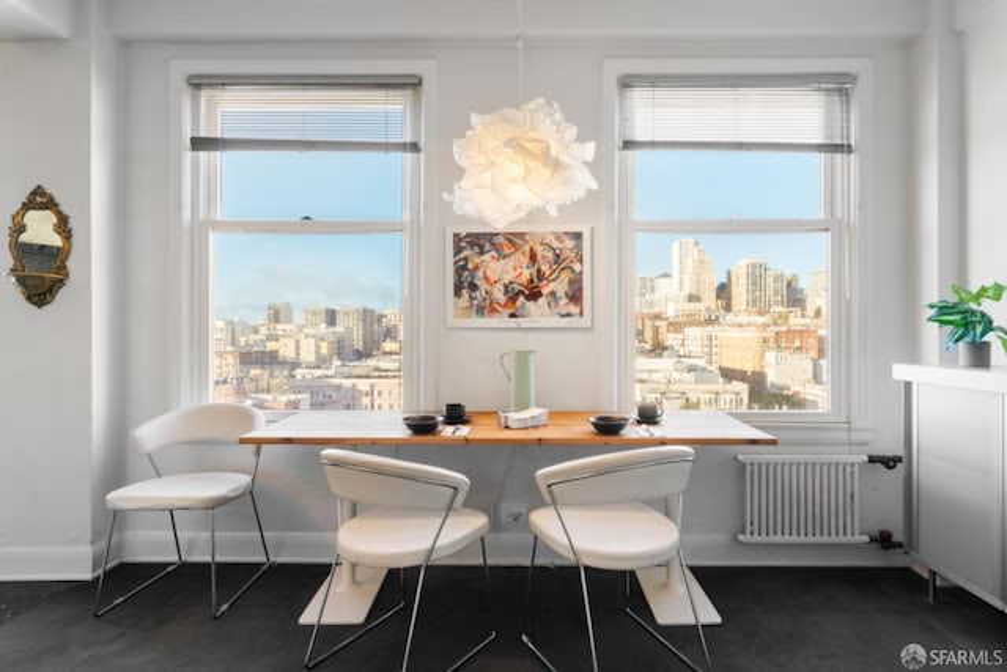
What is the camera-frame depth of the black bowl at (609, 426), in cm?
226.8
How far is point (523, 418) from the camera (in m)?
2.395
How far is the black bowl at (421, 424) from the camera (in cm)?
228.0
